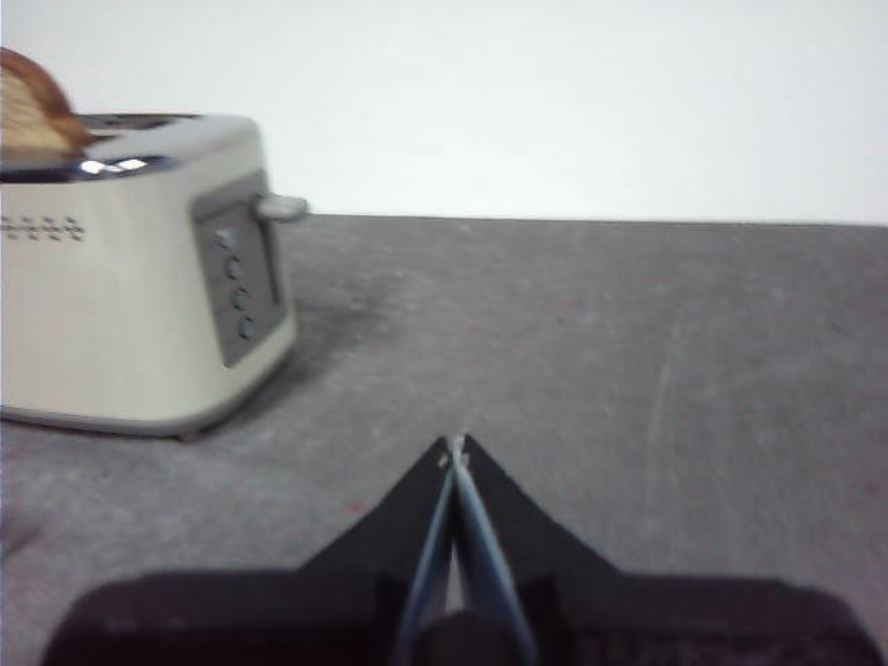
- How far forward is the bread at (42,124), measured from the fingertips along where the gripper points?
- 0.258 m
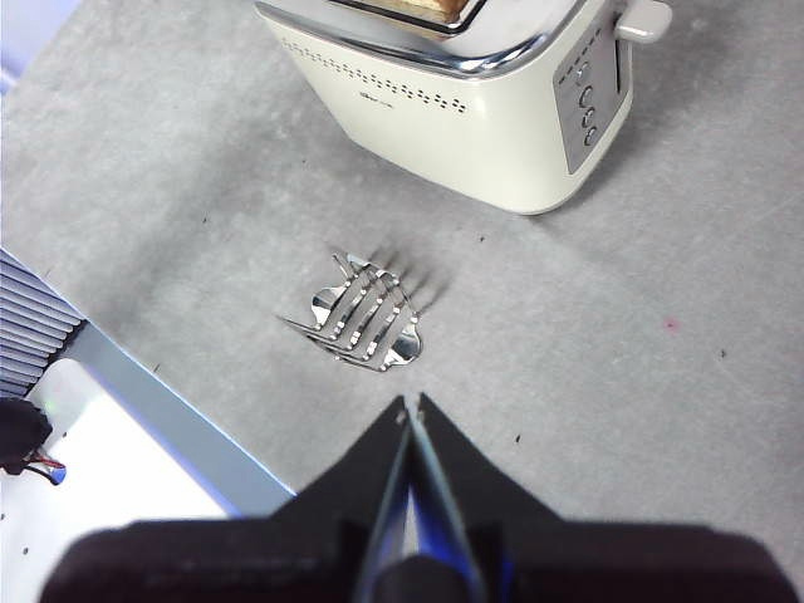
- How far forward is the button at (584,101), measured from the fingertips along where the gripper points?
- 0.280 m
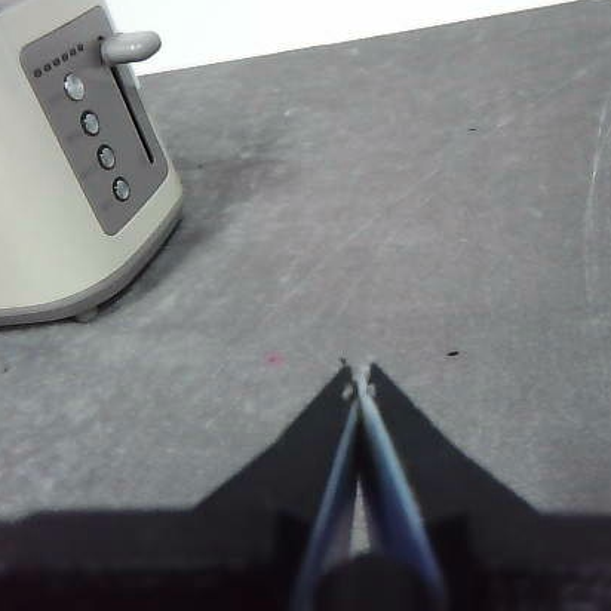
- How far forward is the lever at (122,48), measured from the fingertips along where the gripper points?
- 0.281 m
